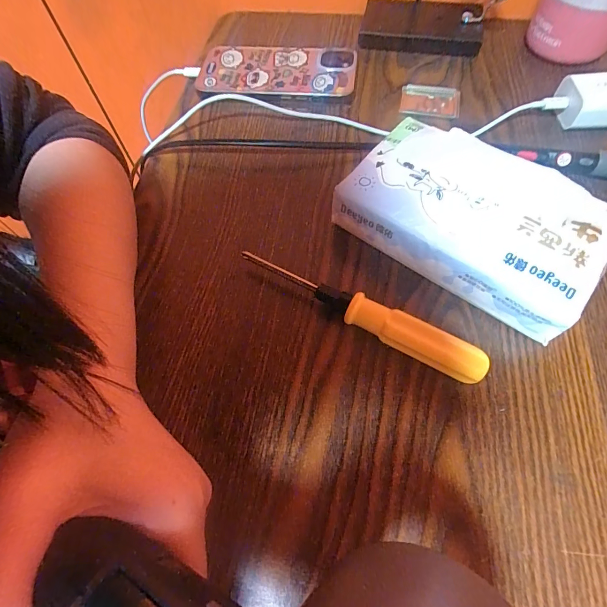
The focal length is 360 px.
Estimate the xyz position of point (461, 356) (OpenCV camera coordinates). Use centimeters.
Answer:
(8.4, 2.8, 19.0)

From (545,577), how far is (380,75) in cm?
36.2

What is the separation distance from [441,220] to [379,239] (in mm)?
40

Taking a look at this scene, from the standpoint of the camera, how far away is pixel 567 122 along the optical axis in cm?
28.2

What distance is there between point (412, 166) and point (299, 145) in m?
0.10

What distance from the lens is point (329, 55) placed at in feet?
1.06

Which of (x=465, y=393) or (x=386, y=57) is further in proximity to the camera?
(x=386, y=57)

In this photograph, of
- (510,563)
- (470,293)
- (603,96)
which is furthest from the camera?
(603,96)

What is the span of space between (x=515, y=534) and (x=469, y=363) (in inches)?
3.22

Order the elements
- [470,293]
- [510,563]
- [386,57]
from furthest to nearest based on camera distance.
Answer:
1. [386,57]
2. [470,293]
3. [510,563]

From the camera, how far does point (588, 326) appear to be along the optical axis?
8.46 inches

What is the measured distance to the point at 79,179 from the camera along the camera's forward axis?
0.736 ft

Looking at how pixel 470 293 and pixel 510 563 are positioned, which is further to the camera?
pixel 470 293

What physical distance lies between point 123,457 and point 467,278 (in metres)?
0.19

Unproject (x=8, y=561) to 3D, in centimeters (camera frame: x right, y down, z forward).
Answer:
(-8.3, 7.3, 9.6)

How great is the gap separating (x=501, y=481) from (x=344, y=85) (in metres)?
0.31

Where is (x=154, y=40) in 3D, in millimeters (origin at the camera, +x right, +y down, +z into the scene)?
(-208, -365, 501)

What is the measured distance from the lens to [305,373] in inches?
8.23

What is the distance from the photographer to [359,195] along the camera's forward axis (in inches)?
8.66

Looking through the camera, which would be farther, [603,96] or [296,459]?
[603,96]

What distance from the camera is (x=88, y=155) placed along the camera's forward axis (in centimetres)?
23.0

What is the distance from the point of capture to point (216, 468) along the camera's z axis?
0.18m

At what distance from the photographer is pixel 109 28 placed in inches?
20.12
